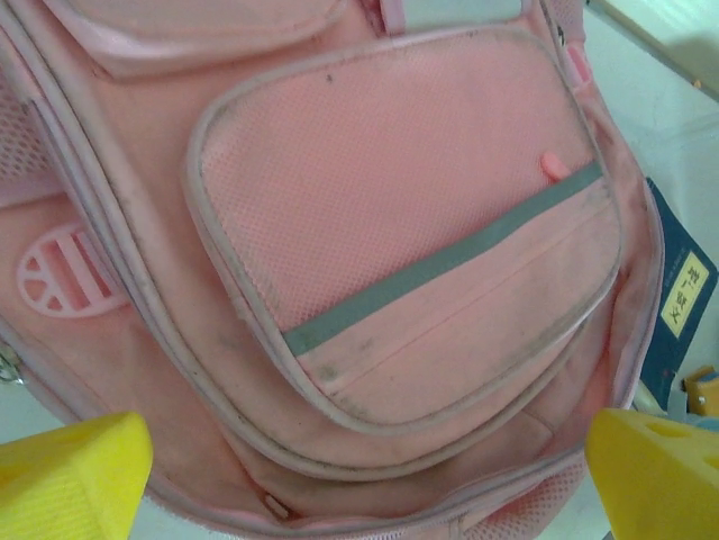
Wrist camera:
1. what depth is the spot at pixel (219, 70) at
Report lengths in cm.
16.2cm.
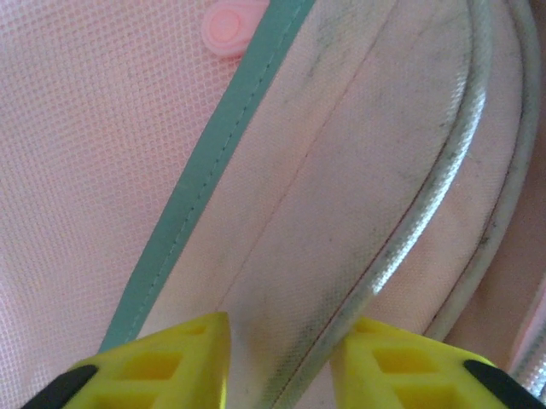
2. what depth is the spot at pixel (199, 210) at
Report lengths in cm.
10.2cm.
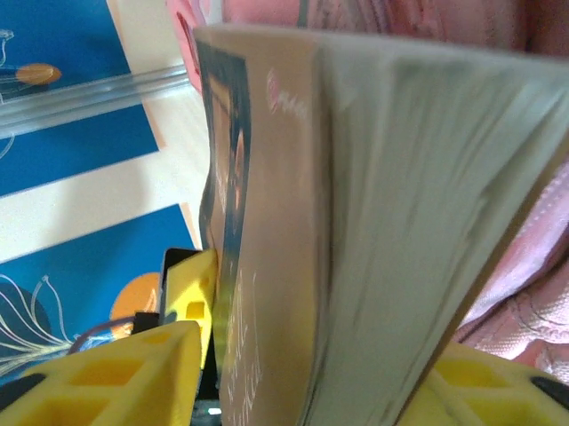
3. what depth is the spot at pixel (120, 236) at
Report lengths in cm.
64.4cm.
